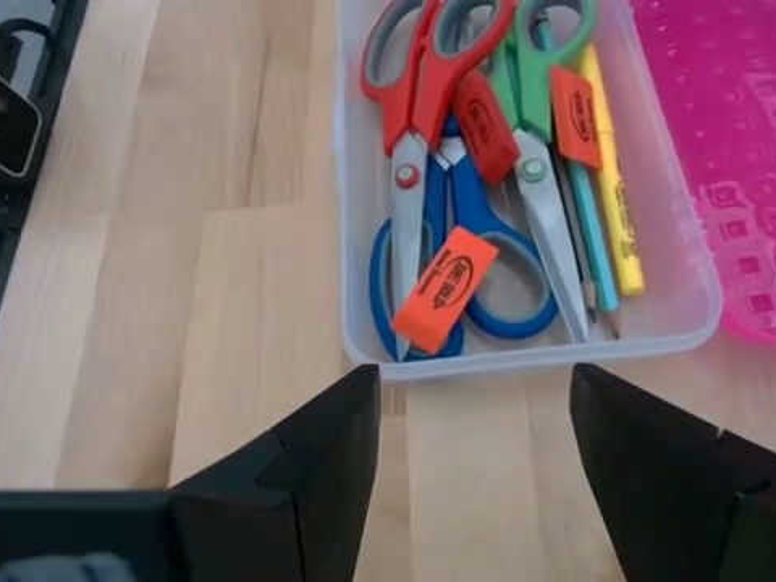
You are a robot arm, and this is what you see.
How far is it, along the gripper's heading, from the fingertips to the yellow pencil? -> Roughly 13 cm.
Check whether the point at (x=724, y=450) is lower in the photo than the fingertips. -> Yes.
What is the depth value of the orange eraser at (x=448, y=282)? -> Roughly 20 cm.
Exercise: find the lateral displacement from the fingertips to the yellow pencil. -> Right: 7 cm.
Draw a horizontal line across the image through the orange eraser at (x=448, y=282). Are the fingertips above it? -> No.
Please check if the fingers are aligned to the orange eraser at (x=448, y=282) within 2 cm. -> Yes.
